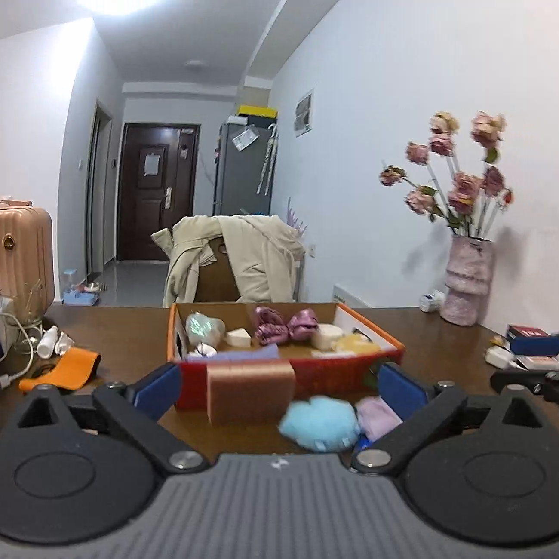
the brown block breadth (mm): 99
